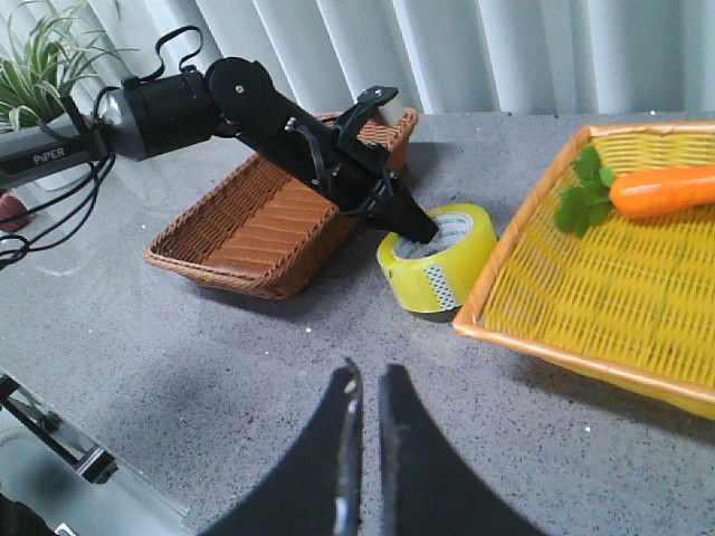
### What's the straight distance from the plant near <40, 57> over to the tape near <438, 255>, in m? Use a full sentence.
The straight-line distance between the plant near <40, 57> and the tape near <438, 255> is 1.157 metres.

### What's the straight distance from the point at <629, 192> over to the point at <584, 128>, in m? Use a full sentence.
The straight-line distance between the point at <629, 192> and the point at <584, 128> is 0.095 metres.

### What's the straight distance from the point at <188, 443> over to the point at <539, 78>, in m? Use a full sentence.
The straight-line distance between the point at <188, 443> and the point at <539, 78> is 0.618 metres.

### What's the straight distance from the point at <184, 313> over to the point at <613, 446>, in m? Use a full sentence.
The straight-line distance between the point at <184, 313> and the point at <613, 446> is 0.488 metres.

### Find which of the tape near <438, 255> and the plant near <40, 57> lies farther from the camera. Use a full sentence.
Of the tape near <438, 255> and the plant near <40, 57>, the more distant from the viewpoint is the plant.

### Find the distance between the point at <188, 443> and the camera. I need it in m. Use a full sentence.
Relative to the camera, the point at <188, 443> sits at a depth of 0.500 metres.

